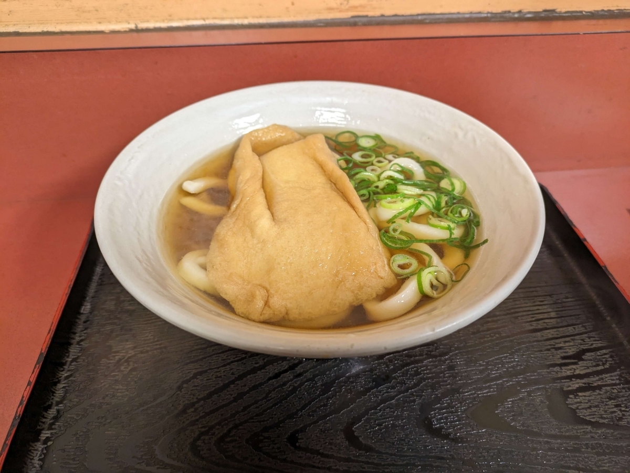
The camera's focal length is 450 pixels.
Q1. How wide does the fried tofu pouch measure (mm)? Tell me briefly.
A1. Somewhere near 89 millimeters.

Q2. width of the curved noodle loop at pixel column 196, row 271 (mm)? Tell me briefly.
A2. It measures about 12 millimeters.

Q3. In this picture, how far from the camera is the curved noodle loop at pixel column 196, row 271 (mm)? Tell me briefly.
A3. It's 208 millimeters away.

